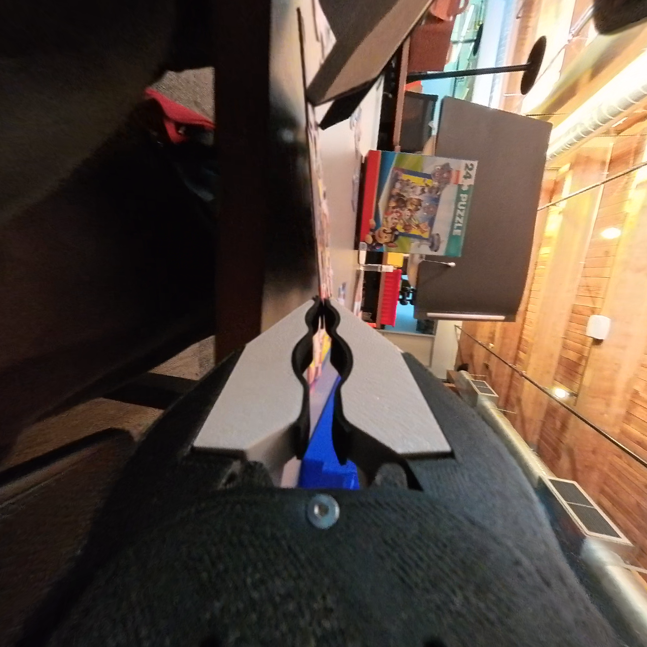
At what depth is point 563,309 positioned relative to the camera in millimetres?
3859

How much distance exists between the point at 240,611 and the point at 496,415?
525.9 centimetres

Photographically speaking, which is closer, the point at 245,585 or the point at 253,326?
the point at 245,585

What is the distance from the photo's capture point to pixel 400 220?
0.537m

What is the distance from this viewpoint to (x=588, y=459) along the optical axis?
3.124 m

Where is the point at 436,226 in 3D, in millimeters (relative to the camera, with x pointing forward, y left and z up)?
(544, -227, 193)

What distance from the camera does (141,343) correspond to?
18.1 cm

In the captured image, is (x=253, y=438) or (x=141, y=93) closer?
(x=253, y=438)

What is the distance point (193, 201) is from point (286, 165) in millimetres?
66

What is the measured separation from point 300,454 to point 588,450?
453.6 centimetres

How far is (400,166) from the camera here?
51.1cm

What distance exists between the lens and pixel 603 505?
303.9 cm

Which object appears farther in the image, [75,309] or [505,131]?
[505,131]

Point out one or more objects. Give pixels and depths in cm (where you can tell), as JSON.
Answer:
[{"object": "dark panel", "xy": [490, 210], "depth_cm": 62.2}, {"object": "puzzle", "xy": [324, 224]}]

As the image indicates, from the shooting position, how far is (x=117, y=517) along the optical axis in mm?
52

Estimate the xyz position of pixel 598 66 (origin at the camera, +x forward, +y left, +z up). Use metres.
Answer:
(2.924, -2.960, 2.768)

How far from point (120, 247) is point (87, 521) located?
5.24 inches

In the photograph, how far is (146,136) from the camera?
0.140 m
